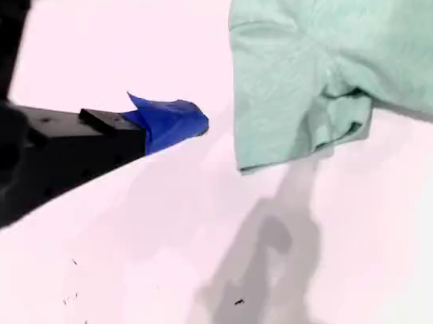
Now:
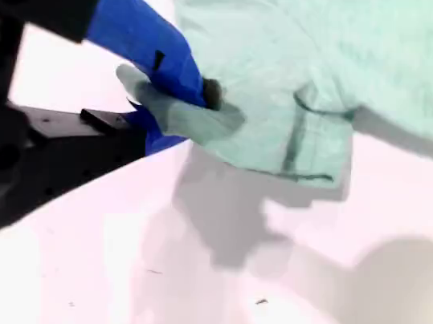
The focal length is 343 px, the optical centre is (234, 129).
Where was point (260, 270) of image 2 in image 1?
[237, 274]
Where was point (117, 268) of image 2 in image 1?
[126, 286]
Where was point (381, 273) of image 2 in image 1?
[313, 264]
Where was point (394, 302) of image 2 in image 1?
[322, 284]
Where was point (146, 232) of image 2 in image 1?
[152, 253]
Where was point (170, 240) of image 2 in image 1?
[171, 259]
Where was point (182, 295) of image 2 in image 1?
[178, 302]
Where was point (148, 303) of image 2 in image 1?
[150, 313]
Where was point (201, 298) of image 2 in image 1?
[192, 302]
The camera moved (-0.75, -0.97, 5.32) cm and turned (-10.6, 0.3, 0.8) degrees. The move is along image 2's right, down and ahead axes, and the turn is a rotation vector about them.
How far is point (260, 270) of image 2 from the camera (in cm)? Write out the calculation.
In image 1: (237, 274)
Lens distortion: too large to triangulate
Depth by eye ≈ 11.7 cm
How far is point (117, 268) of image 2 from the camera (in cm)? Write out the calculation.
In image 1: (126, 286)
Lens distortion: too large to triangulate
Depth by eye ≈ 16.6 cm
